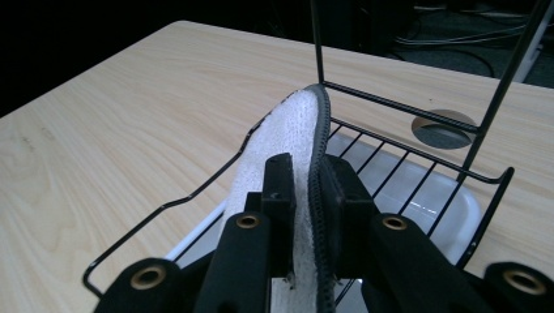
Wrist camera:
In this image, the depth of the white tray at column 450, row 226 is roughly 16 cm.
From where the picture was taken, the spot at column 269, row 54 is about 38 cm away.
The depth of the spot at column 383, row 81 is 29 cm.
The spot at column 383, row 81 lies at a distance from the white tray at column 450, row 226 of about 17 cm.
In this image, the depth of the spot at column 256, row 52 is roughly 39 cm.
